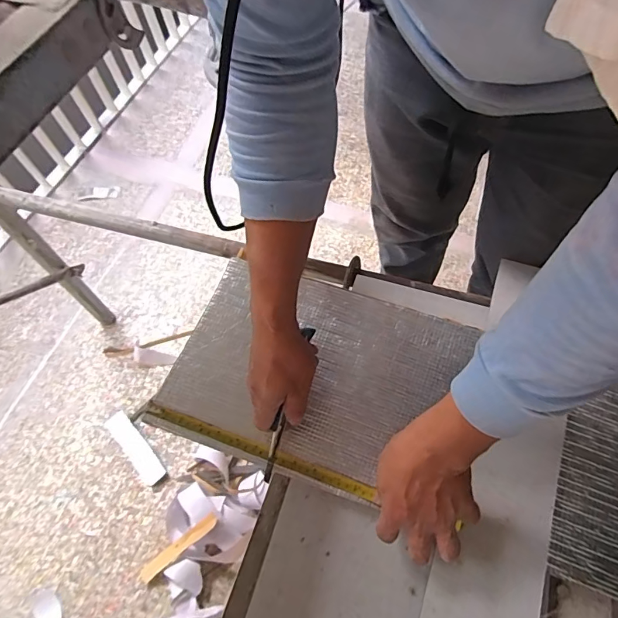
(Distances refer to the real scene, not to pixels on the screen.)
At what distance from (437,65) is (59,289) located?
1187 mm

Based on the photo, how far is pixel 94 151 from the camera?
1.555 meters

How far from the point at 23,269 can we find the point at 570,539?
1.464 meters

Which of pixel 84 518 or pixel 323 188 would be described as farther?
pixel 84 518

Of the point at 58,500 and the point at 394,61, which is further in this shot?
the point at 58,500

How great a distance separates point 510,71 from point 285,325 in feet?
0.943

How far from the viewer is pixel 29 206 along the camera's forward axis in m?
0.790

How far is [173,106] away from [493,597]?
5.738 ft

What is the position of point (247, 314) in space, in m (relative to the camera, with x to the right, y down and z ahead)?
(-0.084, 0.007, 0.608)

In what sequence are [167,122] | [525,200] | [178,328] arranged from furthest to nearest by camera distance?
[167,122] → [178,328] → [525,200]

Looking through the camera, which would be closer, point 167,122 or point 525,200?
point 525,200

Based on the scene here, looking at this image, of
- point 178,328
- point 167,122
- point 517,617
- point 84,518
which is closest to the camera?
point 517,617

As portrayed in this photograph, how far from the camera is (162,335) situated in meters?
1.195

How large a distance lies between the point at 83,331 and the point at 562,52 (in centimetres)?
126.3

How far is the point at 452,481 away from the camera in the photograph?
387 mm

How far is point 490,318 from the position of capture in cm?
54.4

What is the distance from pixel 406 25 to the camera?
1.381 ft

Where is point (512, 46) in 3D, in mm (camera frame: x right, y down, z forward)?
(130, -168, 259)

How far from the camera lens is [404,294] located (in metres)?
0.627

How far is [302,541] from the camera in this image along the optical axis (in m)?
0.499

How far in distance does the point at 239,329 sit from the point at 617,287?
0.454 m

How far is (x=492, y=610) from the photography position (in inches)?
16.77

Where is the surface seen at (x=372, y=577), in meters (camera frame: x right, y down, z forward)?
(0.072, 0.297, 0.475)
